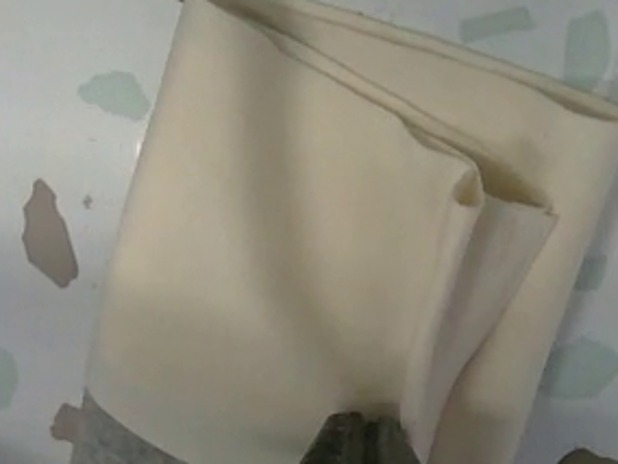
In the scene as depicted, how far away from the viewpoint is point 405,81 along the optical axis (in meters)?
0.13

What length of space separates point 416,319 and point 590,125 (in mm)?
39

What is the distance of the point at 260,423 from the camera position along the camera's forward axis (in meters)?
0.15

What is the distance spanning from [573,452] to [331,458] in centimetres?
4.8

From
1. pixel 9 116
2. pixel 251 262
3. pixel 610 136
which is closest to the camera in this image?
pixel 610 136

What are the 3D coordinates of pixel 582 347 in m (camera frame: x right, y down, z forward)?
(0.044, 0.019, 0.134)

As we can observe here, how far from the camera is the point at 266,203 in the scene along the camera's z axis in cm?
14.0

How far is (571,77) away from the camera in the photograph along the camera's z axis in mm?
124

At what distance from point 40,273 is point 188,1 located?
66mm

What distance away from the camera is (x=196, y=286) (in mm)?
147

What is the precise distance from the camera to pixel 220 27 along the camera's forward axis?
0.14 metres

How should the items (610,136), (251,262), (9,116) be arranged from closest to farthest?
(610,136) < (251,262) < (9,116)

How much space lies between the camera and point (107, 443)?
164mm

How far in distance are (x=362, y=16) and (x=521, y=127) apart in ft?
0.10

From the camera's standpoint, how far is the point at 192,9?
0.14m

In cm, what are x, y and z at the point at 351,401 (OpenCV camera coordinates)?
(0.7, 2.9, 14.3)

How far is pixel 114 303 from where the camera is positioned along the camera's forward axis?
0.513ft

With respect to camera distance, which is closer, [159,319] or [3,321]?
[159,319]

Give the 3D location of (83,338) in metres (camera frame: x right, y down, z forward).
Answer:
(-0.045, 0.022, 0.174)

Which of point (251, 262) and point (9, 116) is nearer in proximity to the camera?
point (251, 262)

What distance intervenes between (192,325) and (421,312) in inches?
1.62

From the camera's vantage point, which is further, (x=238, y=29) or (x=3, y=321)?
(x=3, y=321)
